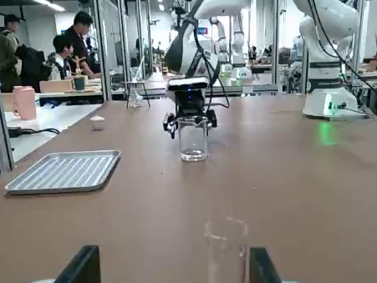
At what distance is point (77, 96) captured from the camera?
249.6cm

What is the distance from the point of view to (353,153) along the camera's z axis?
794 mm

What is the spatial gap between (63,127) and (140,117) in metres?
0.310

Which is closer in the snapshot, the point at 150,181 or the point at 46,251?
the point at 46,251

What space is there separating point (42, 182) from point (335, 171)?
62.4 cm

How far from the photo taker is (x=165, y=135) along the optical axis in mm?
1054

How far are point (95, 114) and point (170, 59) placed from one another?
27.09 inches

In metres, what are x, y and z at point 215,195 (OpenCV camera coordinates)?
(0.050, 0.099, 0.600)

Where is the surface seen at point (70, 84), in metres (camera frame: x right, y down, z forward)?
(-0.968, -0.473, 2.687)

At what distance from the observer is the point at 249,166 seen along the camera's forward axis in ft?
2.423

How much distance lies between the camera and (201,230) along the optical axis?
0.480 m

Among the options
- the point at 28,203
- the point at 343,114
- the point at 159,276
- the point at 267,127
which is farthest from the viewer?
the point at 343,114

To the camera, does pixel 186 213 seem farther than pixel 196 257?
Yes

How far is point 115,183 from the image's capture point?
26.42 inches

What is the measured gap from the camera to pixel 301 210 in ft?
1.729

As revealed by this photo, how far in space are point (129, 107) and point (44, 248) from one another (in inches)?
49.19

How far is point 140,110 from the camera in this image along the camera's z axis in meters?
1.555
